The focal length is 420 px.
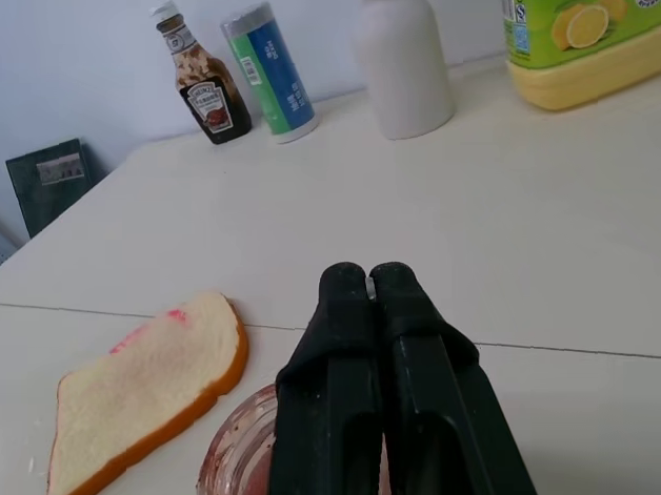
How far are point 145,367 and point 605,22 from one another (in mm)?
396

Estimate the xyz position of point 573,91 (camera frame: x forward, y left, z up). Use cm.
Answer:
(31.8, -18.6, 12.0)

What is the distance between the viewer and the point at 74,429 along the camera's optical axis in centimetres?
25.9

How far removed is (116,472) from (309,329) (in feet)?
0.743

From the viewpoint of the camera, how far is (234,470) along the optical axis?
12.6 centimetres

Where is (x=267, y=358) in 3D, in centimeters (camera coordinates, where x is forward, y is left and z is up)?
(25.8, 3.9, -7.0)

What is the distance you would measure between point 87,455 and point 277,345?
12.6 centimetres

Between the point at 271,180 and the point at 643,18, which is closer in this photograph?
the point at 643,18

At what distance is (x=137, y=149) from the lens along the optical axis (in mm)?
800

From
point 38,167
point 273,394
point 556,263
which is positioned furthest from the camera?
point 38,167

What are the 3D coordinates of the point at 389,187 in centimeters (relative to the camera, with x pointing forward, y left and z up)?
(35.3, -5.0, 5.1)

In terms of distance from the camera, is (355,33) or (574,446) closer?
(574,446)

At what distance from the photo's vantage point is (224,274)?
1.141 feet

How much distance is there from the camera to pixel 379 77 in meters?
0.372

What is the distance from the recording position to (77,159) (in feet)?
2.864

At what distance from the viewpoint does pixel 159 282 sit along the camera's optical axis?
38.1 centimetres

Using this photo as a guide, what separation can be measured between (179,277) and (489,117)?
1.042ft

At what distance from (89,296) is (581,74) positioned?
0.478 meters

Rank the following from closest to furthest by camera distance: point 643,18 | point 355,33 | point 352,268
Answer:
point 352,268
point 643,18
point 355,33

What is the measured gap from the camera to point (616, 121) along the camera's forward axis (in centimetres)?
30.3

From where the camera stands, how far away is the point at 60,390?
0.295 metres

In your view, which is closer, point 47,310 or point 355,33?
point 355,33

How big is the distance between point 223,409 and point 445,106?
0.319 m
